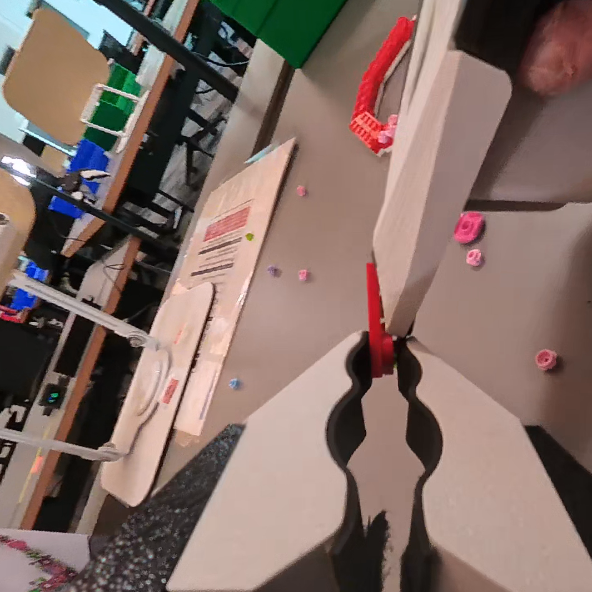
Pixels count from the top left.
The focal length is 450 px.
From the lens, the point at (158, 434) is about seventeen inches away.
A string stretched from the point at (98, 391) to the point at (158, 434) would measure fifty-four inches.
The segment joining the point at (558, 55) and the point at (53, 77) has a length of seventy-nine inches.
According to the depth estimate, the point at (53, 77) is seventy-two inches from the camera.
